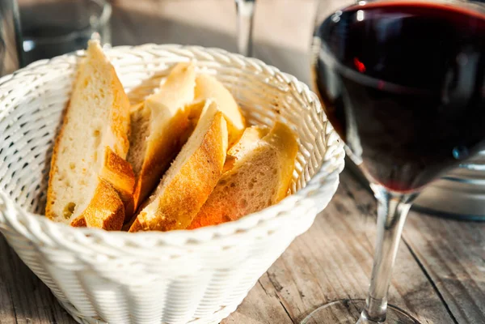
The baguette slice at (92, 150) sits 51.1 centimeters from the camera.
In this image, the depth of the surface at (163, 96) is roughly 53.4 centimeters.
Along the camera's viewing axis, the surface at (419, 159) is 39.4 centimeters out.
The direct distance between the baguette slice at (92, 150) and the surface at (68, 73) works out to 6.0 centimeters.
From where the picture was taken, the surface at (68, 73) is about 54.0 centimeters away.
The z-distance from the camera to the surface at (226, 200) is 49.0 centimeters.
